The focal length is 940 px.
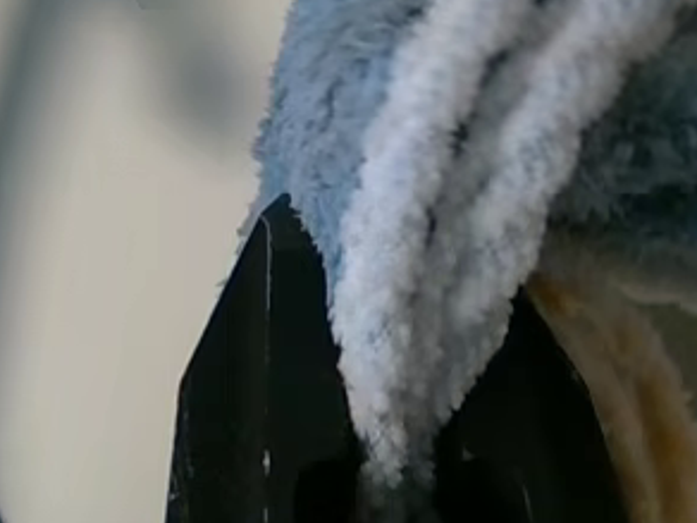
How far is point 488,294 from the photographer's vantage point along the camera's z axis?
0.270 feet

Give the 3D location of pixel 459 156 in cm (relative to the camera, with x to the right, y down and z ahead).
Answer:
(0.9, -0.9, 8.0)

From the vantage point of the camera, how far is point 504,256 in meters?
0.081

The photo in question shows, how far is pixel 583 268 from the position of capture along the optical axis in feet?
0.344

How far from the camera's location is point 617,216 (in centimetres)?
10.1

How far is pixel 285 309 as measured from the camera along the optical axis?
0.090 m

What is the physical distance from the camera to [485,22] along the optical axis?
79mm

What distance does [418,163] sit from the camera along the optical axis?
7.9 cm

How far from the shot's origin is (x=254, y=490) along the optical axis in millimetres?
75

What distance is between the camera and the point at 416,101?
0.261 ft

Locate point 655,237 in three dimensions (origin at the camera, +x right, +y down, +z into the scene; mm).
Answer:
(32, -3, 102)

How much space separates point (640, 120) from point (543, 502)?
40 millimetres

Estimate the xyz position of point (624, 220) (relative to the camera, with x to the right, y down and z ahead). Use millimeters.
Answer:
(29, -5, 102)
